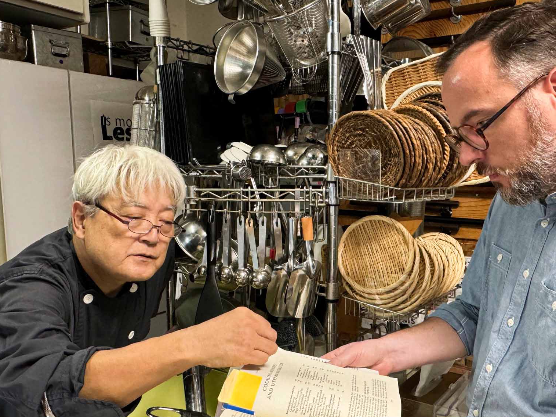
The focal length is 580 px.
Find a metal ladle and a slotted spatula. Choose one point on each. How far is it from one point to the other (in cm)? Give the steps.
Metal ladle: pixel (253, 254), depth ≈ 140.5 cm
Slotted spatula: pixel (210, 286), depth ≈ 140.6 cm
Offset in the image plane ≈ 12.9 cm
Depth offset = 140.6 − 140.5 = 0.1 cm
Distance = √(offset in the image plane² + depth offset²) = √(12.9² + 0.1²) = 12.9 cm
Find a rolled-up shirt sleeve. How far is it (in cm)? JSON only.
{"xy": [41, 357], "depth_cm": 84.2}
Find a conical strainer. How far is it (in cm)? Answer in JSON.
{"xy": [244, 60], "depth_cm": 148.6}
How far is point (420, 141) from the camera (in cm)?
116.3
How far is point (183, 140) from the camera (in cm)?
153.1
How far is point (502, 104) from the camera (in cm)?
88.3
